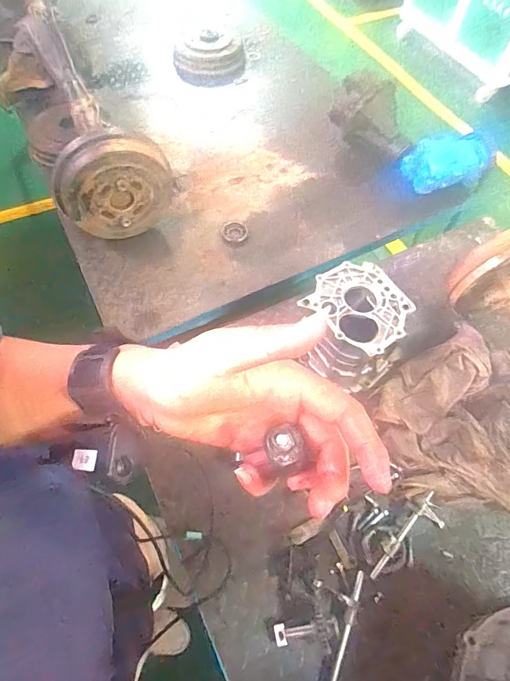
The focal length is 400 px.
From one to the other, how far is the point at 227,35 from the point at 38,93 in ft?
2.058

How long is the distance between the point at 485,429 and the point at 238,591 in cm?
50.7

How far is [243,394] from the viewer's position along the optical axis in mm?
236

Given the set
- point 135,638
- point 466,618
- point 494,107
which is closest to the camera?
point 135,638

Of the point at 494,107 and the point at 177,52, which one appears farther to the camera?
the point at 494,107

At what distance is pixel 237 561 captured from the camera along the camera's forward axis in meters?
0.687

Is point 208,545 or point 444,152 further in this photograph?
point 444,152

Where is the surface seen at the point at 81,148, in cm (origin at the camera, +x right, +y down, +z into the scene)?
(-34.2, -38.0, 77.9)

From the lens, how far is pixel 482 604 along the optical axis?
2.195 ft

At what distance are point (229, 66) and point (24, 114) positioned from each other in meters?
0.671

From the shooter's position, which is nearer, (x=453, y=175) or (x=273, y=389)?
(x=273, y=389)

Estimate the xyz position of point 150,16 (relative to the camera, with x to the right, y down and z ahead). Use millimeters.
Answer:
(-365, -1129, 1365)

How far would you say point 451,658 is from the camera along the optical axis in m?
0.629

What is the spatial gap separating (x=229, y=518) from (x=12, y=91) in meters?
1.336

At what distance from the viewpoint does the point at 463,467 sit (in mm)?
723

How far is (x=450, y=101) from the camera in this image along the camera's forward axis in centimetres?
212.5

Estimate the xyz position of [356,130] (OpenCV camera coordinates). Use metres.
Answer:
(0.273, -0.564, 1.066)

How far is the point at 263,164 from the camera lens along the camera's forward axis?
1135 millimetres

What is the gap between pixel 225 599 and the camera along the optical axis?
25.92 inches

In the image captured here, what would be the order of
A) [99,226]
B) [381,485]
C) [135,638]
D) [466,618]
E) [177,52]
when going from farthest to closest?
[177,52] > [99,226] > [466,618] > [135,638] > [381,485]

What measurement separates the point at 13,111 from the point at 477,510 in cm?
159.6

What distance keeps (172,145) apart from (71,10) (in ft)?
2.764

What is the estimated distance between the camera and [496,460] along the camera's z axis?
0.712 meters
